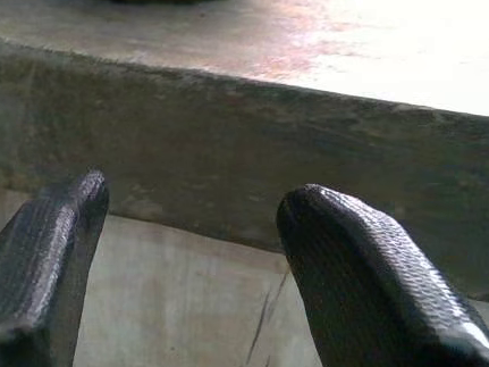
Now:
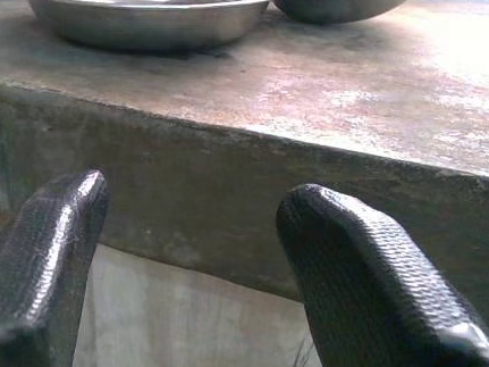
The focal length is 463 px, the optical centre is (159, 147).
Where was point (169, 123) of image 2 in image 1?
[120, 68]
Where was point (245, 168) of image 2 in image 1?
[201, 113]
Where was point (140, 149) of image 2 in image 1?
[92, 98]
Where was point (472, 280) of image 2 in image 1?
[431, 216]
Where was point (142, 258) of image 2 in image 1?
hidden
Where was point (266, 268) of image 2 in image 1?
[227, 217]
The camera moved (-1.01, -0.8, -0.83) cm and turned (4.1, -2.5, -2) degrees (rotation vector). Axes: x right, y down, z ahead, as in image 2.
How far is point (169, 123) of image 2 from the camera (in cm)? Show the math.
In image 1: (120, 68)
Lens distortion: small
Corrected for the turn = (120, 68) rotated by (-4.1, 2.5, 2) degrees = (143, 101)
Disparity in x = 143 - 169 = -26 px
Pixels from centre = 143 - 159 = -16 px
Depth = (focal length × move right - pixels from centre × move ahead) / disparity = (463 × (-1.01) - (-16) × (-0.83)) / (-26) = (-467.63 - 13.28) / (-26) = -480.91 / (-26) = 18.5 cm
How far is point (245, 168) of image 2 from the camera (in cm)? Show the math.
In image 1: (201, 113)
Lens distortion: small
Corrected for the turn = (201, 113) rotated by (-4.1, 2.5, 2) degrees = (222, 148)
Disparity in x = 222 - 245 = -23 px
Pixels from centre = 222 - 159 = 63 px
Depth = (focal length × move right - pixels from centre × move ahead) / disparity = (463 × (-1.01) - 63 × (-0.83)) / (-23) = (-467.63 - (-52.29)) / (-23) = -415.34 / (-23) = 18.1 cm
